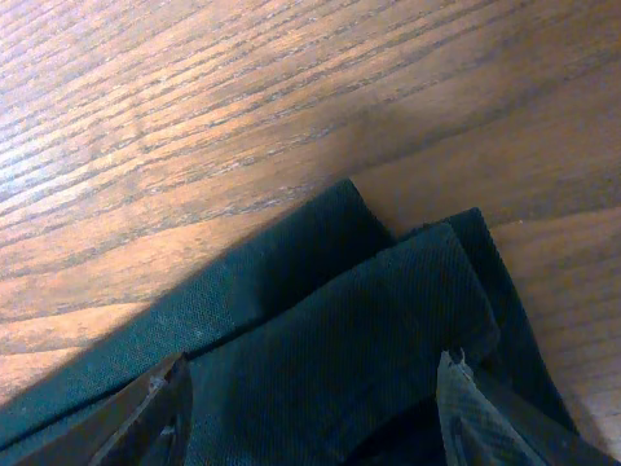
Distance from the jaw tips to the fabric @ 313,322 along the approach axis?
2.6 centimeters
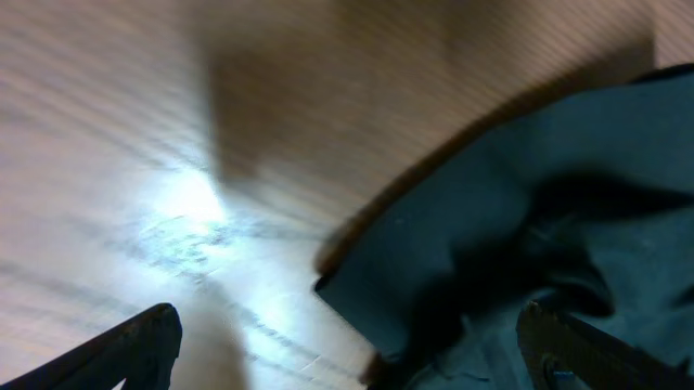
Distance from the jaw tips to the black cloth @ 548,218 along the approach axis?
10.2 centimeters
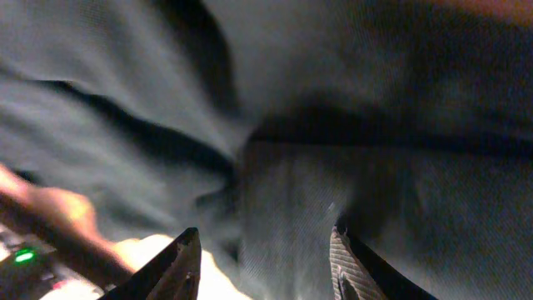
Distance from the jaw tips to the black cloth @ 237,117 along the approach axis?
4.2 centimeters
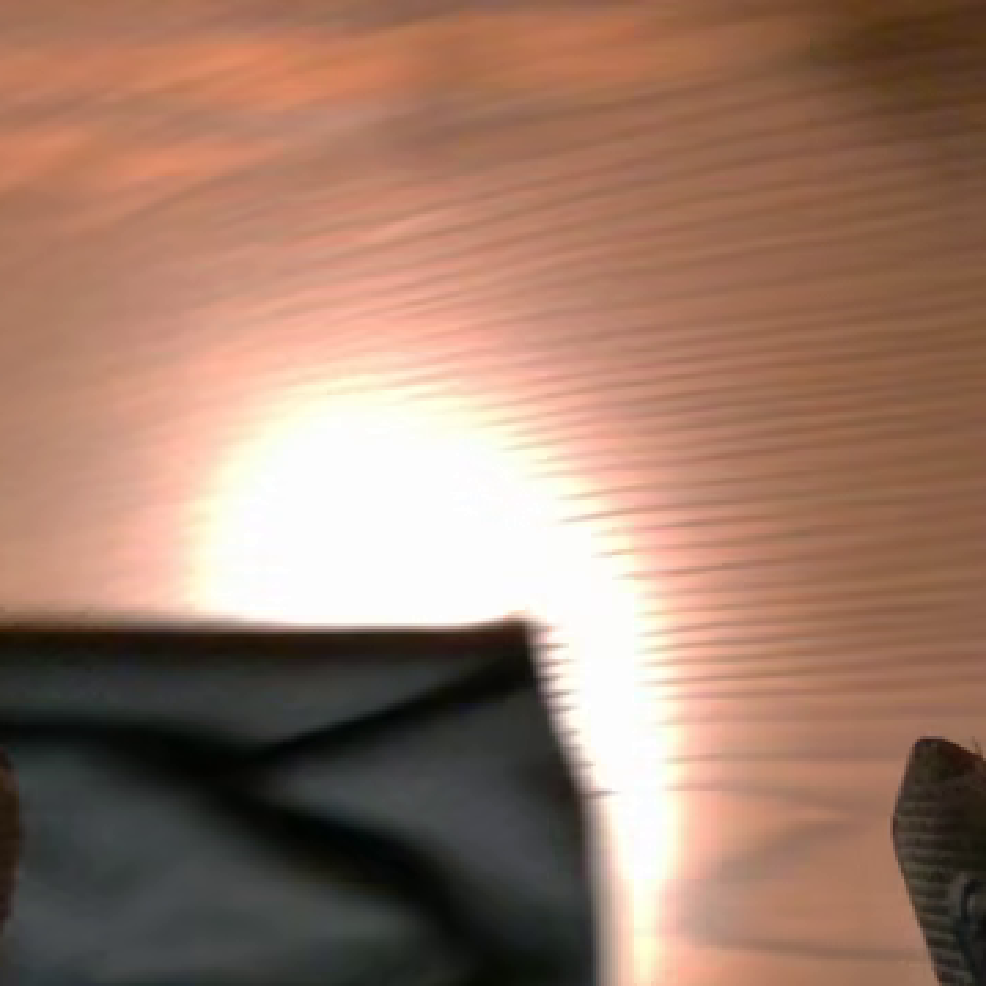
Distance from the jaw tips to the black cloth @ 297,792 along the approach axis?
11.4 centimeters
